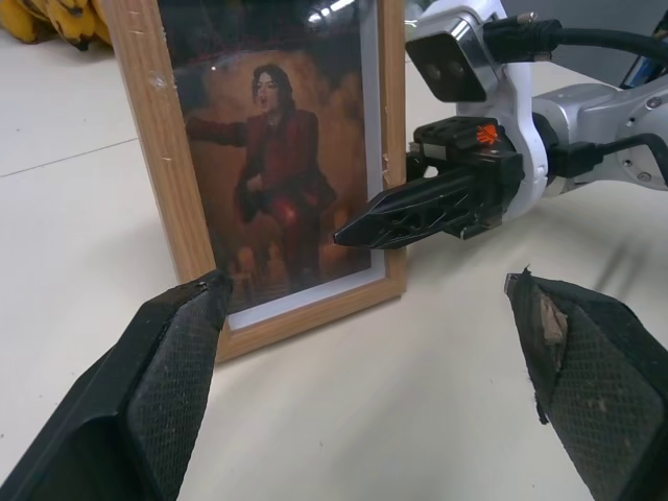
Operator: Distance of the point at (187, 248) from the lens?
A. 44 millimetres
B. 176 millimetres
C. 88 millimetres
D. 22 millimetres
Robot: B
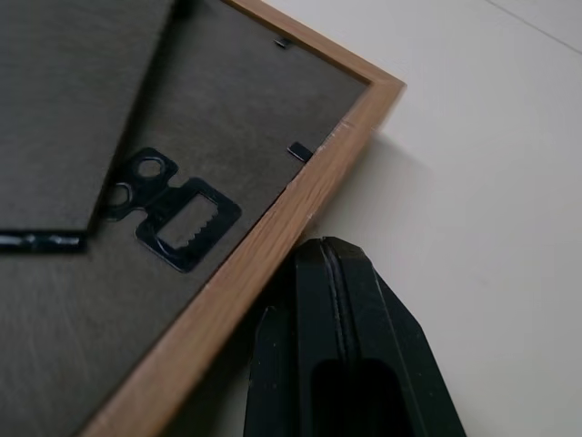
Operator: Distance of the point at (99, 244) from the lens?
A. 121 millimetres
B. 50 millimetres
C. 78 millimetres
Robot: C
